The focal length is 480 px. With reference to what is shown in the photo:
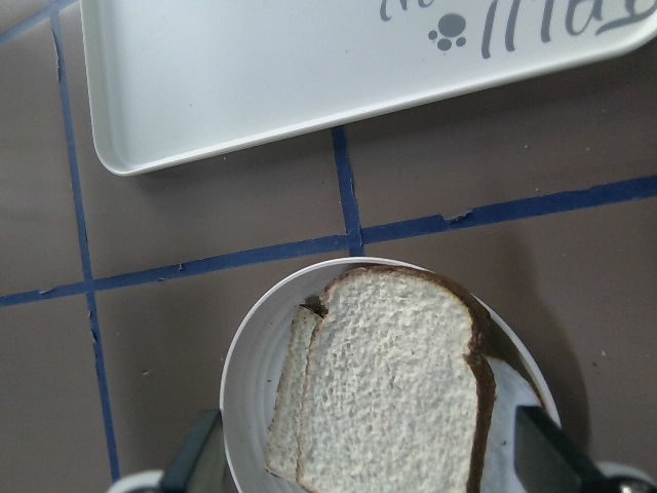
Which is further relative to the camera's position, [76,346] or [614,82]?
[76,346]

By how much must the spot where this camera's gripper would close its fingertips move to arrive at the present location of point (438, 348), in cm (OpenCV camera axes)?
(4.0, -0.9, 6.8)

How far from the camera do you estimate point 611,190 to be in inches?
9.12

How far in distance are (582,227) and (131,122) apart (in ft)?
1.038

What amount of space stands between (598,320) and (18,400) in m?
0.481

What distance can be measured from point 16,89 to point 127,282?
21.7 cm

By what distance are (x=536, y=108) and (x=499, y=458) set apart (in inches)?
6.98

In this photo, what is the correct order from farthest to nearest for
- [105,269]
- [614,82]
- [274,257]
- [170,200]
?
[105,269], [170,200], [274,257], [614,82]

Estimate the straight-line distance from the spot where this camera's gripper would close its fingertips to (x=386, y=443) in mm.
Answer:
99

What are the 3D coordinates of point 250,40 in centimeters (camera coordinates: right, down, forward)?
(-5.3, -13.7, 31.7)

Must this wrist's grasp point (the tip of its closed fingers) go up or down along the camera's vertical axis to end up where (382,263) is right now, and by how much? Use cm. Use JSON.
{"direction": "up", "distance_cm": 4.9}

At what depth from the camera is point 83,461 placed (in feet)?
1.330

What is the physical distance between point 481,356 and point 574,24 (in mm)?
169

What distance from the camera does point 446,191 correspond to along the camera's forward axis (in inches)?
10.48

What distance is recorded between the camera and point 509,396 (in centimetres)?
23.4

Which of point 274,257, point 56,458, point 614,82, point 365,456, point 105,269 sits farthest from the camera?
point 56,458

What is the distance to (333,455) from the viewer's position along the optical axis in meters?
0.270

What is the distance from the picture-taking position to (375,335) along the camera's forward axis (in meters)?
0.250

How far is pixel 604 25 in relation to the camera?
0.751 feet

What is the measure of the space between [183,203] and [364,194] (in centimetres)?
14.2

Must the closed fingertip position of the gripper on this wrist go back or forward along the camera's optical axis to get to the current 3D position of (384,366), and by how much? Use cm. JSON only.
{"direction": "forward", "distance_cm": 8.6}

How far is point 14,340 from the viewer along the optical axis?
440mm

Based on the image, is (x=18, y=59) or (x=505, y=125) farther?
(x=18, y=59)

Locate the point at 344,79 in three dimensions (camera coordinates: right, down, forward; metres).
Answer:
(0.008, -0.100, 0.287)

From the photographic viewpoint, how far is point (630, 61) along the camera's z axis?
226 millimetres

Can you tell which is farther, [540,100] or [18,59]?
[18,59]

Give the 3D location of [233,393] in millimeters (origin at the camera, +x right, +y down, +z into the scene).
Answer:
(-62, 94, 305)
